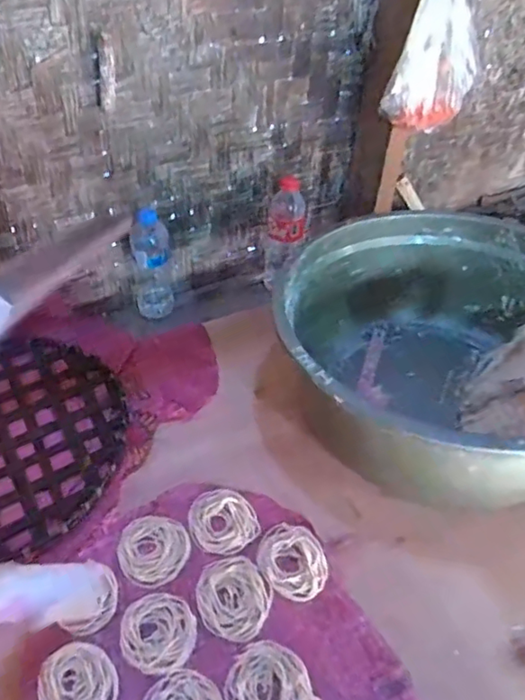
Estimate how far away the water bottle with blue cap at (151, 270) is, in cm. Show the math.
Opposite edges: (145, 207), (157, 320)
True size ≈ 20.6 cm
Apparent size = √((157 - 145)² + (320 - 207)²) = 114 px
Focal length ≈ 570 px
Depth = focal length × true size / apparent size = 570 × 20.6 / 114 = 103.0 cm
